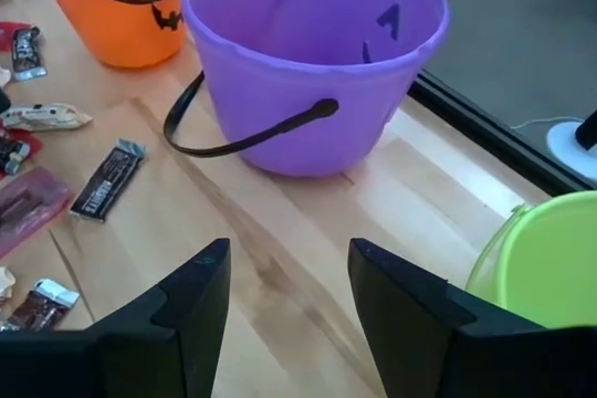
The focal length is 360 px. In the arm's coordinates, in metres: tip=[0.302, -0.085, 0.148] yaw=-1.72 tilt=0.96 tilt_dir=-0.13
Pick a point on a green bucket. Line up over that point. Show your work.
Green bucket: pixel (554, 265)
Spot straight below the gripper: (287, 359)
Offset right in the image ≈ 0.157 m
Offset up in the image ≈ 0.039 m
Image right, in the arm's axes = (cos(yaw), sin(yaw)) = (cos(-1.72), sin(-1.72)) = (-0.149, -0.989)
Image up, in the arm's axes = (-sin(yaw), cos(yaw)) = (0.989, -0.149)
Move = offset right * image right + offset up * image up = 0.157 * (-0.149, -0.989) + 0.039 * (0.989, -0.149) = (0.015, -0.161) m
Target = tip + move = (0.302, -0.085) + (0.015, -0.161) = (0.317, -0.246) m
Length of the move = sqrt(0.015^2 + (-0.161)^2) = 0.162 m
Lined up already (within 0.02 m)? 0.162 >= 0.02, so no
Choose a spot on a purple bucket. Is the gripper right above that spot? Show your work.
Purple bucket: pixel (300, 77)
Spot straight below the gripper: (287, 359)
Offset right in the image ≈ 0.008 m
Offset up in the image ≈ 0.121 m
Image right, in the arm's axes = (cos(yaw), sin(yaw)) = (cos(-1.72), sin(-1.72)) = (-0.149, -0.989)
Image up, in the arm's axes = (-sin(yaw), cos(yaw)) = (0.989, -0.149)
Move = offset right * image right + offset up * image up = 0.008 * (-0.149, -0.989) + 0.121 * (0.989, -0.149) = (0.118, -0.026) m
Target = tip + move = (0.302, -0.085) + (0.118, -0.026) = (0.420, -0.111) m
Length of the move = sqrt(0.118^2 + (-0.026)^2) = 0.121 m
Lined up (within 0.02 m)? 0.121 >= 0.02, so no
